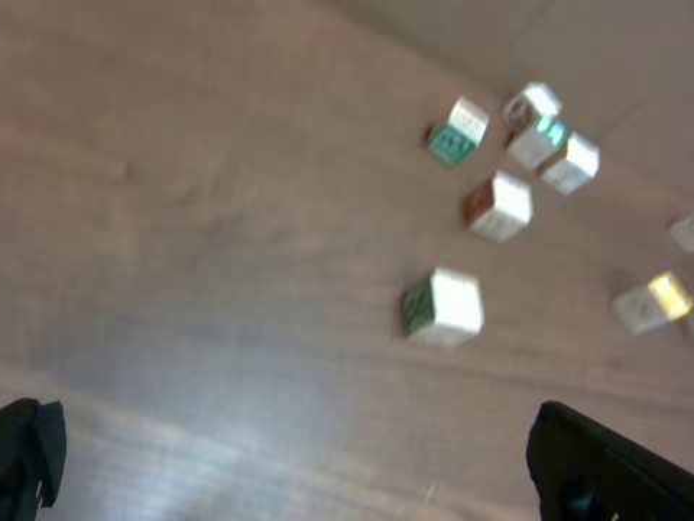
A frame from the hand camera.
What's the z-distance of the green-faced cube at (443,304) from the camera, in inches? Around 10.3 in
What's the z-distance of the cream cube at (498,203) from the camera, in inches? Around 12.9 in
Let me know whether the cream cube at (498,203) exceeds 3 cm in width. Yes
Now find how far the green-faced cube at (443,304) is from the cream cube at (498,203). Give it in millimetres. Around 112 mm
